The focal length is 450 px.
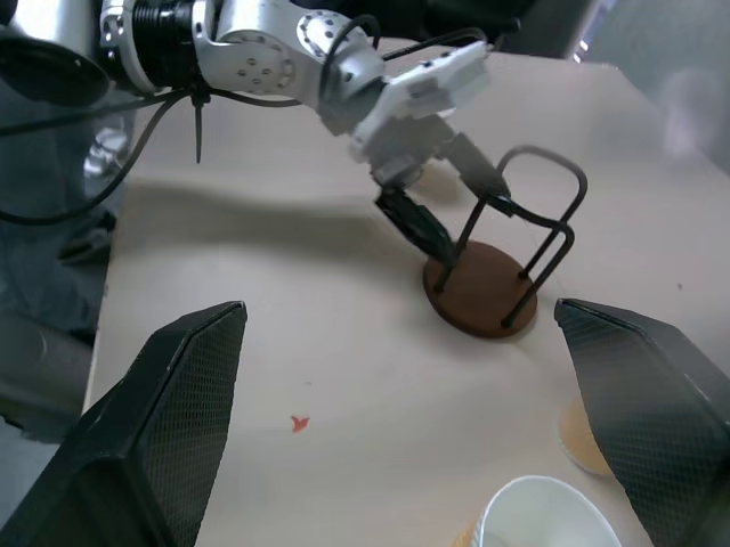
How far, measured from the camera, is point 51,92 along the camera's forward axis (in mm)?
284

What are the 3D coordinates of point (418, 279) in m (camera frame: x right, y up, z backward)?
(0.052, -0.005, -0.394)

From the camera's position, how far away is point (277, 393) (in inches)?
11.95

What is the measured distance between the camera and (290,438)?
0.286 metres

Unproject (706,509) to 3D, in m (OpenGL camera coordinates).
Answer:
(0.048, -0.033, -0.062)

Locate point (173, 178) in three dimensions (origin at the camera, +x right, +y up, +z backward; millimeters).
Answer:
(-169, 87, -410)

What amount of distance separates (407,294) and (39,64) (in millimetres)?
295

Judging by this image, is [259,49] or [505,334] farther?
[505,334]

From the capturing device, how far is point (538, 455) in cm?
31.6

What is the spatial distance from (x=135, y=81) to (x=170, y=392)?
30.6 centimetres

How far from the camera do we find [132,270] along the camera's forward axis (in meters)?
0.345

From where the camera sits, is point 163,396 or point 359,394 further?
point 359,394

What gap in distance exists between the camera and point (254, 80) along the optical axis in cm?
30.7

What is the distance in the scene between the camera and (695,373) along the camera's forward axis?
67mm

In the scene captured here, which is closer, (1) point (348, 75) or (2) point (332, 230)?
(1) point (348, 75)

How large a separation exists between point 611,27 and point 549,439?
941mm

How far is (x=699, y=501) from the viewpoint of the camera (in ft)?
0.207

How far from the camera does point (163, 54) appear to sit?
294mm

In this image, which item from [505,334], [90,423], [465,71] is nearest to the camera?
[90,423]

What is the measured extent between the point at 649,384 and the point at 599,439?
0.061ft

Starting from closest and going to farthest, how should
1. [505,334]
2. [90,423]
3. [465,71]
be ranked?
1. [90,423]
2. [465,71]
3. [505,334]

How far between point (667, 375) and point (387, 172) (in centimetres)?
27.5

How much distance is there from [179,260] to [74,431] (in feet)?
1.039
